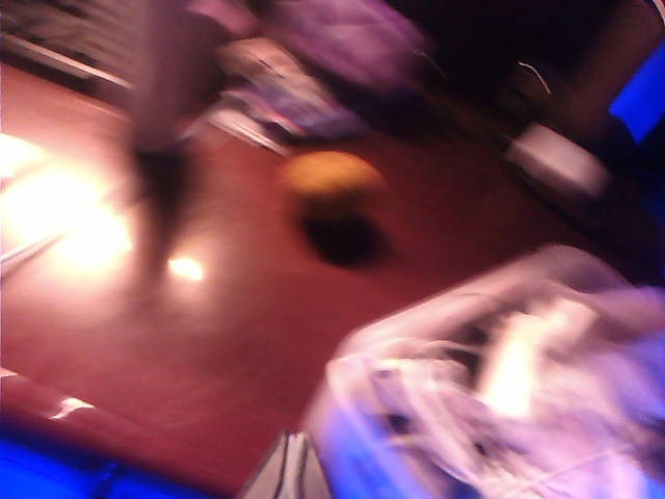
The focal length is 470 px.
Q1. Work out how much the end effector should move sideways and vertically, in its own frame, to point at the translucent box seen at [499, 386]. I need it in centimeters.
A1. right: 9.8, then down: 11.9

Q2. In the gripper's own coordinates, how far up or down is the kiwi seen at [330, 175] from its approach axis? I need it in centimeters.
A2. down: 4.9

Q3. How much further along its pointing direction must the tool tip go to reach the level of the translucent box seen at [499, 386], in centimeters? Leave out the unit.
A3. 13.5

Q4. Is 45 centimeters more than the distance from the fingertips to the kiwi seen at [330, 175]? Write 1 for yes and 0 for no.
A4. 1

